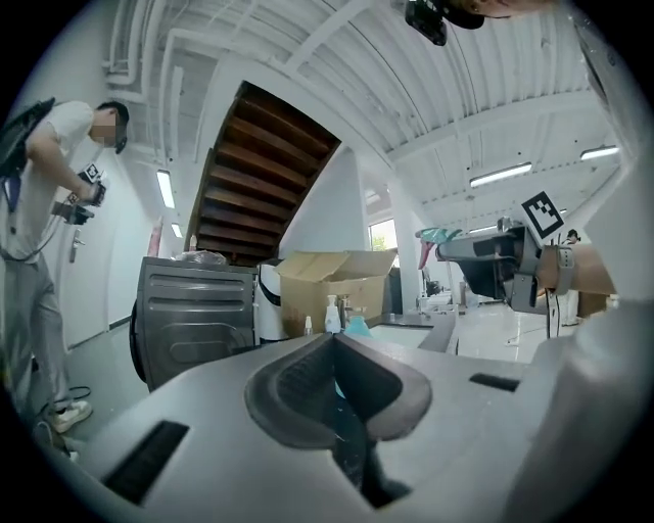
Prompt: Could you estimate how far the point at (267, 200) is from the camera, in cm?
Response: Approx. 193.0 cm

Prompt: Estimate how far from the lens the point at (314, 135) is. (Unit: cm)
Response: Approx. 148.0 cm

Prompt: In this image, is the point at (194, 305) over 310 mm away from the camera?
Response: Yep

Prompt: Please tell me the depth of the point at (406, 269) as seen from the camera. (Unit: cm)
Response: Approx. 187.8 cm

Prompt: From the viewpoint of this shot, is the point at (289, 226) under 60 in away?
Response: Nope

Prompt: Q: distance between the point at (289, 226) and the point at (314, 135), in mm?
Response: Approx. 1427 mm

